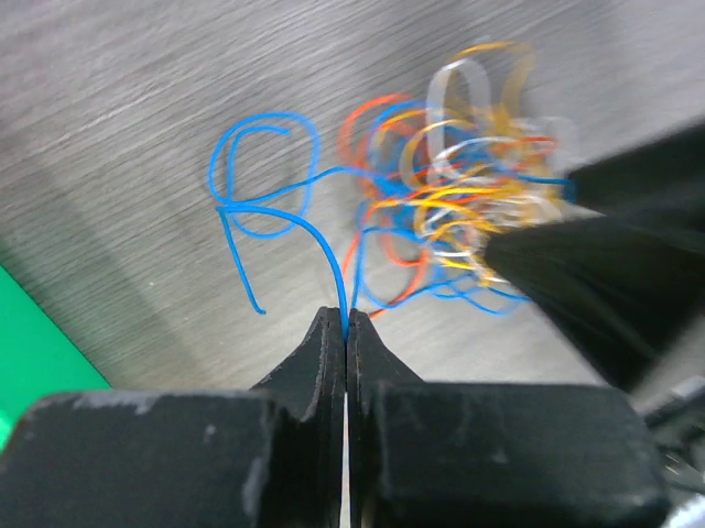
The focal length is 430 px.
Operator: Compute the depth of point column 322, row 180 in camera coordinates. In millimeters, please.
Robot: 232
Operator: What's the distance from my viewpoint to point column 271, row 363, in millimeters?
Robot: 251
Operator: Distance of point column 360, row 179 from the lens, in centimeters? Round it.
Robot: 24
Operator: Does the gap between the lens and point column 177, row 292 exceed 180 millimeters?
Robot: yes
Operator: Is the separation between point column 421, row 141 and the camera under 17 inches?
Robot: yes
